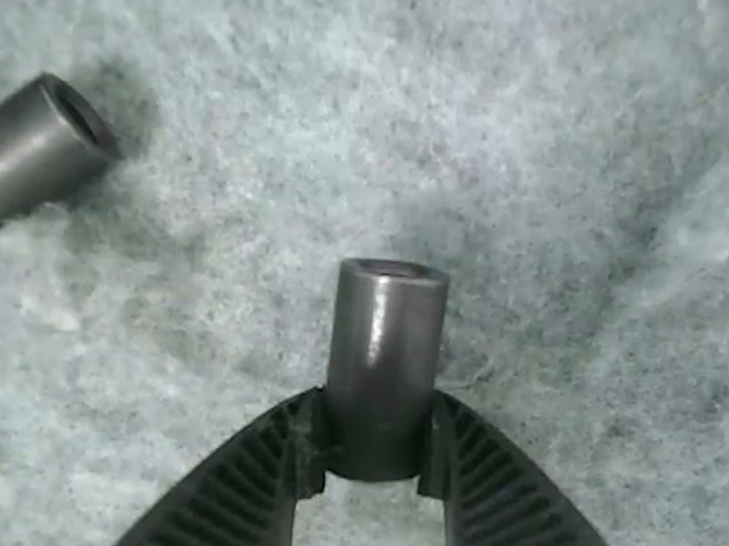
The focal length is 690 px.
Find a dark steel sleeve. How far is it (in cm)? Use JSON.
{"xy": [382, 347], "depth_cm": 11.3}
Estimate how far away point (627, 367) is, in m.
0.136
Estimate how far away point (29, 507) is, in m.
0.136
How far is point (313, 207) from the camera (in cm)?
13.0
